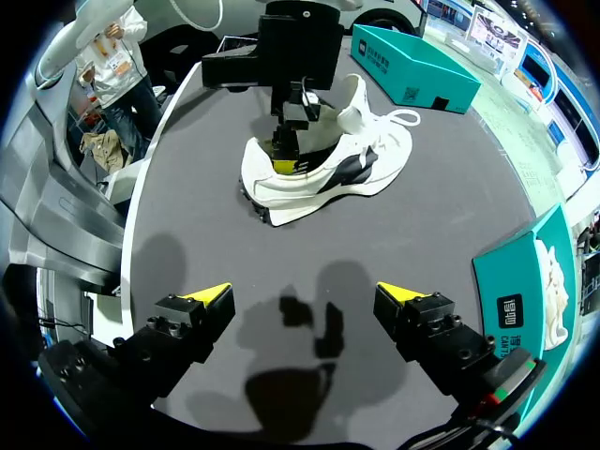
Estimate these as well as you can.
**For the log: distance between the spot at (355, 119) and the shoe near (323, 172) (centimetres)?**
about 7.2 cm

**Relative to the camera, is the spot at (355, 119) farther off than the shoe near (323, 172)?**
no

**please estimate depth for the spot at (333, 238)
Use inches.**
about 10.9 in

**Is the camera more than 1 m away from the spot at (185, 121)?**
no

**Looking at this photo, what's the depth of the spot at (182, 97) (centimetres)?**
about 48.0 cm

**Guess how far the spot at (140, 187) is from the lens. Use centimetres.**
about 33.3 cm

